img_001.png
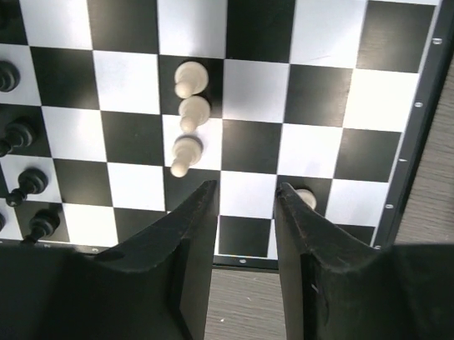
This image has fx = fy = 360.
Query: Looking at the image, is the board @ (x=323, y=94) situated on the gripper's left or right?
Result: right
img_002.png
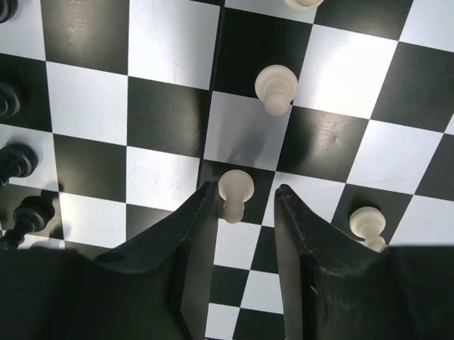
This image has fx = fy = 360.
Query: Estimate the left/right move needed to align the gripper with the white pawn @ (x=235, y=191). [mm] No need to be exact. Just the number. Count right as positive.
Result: -3
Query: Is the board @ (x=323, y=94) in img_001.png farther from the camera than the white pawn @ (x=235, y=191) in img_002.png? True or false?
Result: true
